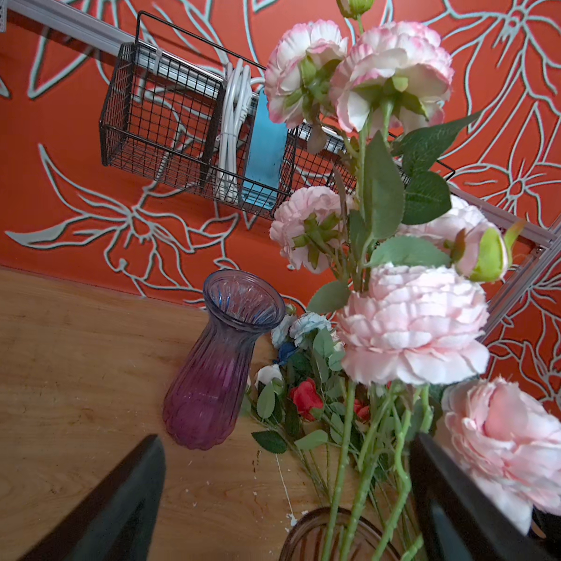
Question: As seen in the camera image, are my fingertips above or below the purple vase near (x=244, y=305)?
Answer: Below.

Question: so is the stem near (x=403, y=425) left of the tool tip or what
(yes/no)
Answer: No.

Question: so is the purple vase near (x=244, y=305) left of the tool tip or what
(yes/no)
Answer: Yes.

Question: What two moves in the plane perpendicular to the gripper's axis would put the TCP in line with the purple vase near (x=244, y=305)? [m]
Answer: Left by 0.045 m, down by 0.121 m.

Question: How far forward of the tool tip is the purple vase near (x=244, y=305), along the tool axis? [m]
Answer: About 0.267 m.

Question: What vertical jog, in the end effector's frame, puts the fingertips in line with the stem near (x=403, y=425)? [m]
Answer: Down by 0.066 m.

